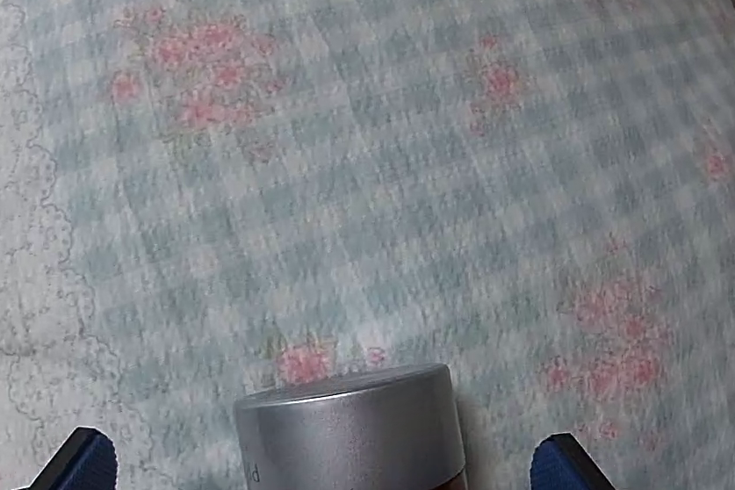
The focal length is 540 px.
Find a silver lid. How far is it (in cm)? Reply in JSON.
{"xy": [352, 442], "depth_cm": 10.5}
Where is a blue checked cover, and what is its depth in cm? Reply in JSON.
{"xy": [123, 93], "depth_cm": 15.4}
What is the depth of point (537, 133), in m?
0.165
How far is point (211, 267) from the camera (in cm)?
15.2
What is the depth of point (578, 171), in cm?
16.5
